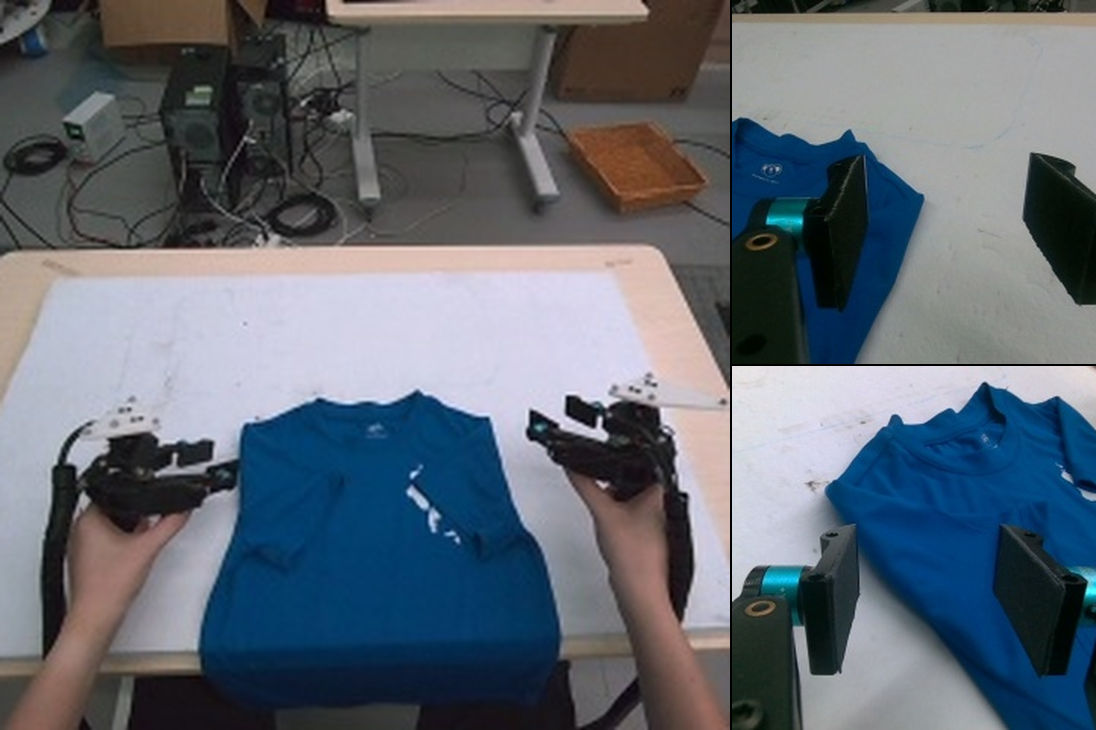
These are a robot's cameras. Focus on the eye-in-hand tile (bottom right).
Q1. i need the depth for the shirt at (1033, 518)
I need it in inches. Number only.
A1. 8.4

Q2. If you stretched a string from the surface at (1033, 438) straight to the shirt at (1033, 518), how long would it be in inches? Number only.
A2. 4.1

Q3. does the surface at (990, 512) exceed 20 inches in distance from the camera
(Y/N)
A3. N

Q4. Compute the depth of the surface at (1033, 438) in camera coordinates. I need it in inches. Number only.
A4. 11.1

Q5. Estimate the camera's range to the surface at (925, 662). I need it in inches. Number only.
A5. 5.2

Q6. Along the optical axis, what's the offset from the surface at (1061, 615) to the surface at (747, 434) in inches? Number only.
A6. 4.2

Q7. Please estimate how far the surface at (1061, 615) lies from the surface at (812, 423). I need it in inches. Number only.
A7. 7.7

